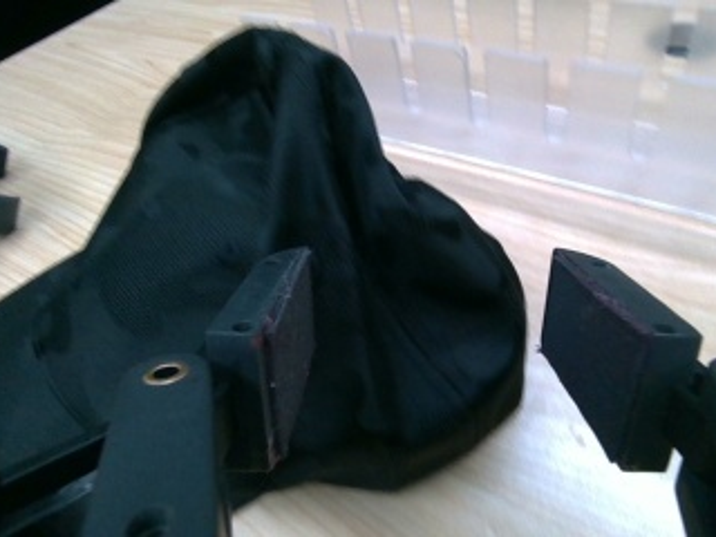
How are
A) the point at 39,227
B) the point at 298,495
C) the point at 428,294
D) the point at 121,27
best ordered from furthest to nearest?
1. the point at 121,27
2. the point at 39,227
3. the point at 298,495
4. the point at 428,294

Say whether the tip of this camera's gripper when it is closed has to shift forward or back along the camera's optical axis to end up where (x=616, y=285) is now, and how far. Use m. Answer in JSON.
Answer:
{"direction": "back", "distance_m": 0.029}

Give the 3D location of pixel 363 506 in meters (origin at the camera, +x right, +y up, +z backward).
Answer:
(0.002, -0.080, -0.164)

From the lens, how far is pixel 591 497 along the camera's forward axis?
15.2 cm

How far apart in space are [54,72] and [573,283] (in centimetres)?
50.0

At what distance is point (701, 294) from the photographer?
0.190m

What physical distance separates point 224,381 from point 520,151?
21.3 cm

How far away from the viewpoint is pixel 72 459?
6.7 centimetres

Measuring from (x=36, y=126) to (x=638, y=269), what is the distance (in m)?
0.421

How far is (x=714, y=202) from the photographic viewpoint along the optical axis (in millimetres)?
203

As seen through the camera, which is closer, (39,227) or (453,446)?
(453,446)

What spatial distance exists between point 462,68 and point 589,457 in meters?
0.177

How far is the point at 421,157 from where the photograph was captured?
276 mm

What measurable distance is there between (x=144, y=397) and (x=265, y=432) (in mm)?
19

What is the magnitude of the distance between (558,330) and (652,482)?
9.7 centimetres

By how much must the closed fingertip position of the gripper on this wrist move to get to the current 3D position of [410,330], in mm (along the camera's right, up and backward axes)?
(-1, -11, -27)

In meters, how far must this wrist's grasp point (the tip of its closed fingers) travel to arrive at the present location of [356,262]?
0.027

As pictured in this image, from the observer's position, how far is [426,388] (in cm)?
13.8

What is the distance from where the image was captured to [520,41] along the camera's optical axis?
0.267 m

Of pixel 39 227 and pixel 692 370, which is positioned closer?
pixel 692 370

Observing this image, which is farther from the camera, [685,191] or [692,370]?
[685,191]

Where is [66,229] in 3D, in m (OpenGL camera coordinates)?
(-0.169, 0.023, -0.294)

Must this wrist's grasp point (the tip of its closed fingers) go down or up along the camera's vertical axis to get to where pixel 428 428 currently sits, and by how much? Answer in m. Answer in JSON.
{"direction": "down", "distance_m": 0.040}

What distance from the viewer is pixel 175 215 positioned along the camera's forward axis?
0.536 feet

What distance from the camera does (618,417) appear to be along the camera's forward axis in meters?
0.074

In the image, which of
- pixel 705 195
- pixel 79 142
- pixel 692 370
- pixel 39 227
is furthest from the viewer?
pixel 79 142

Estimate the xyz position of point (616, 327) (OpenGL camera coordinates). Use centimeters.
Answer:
(4.2, -1.0, -7.5)
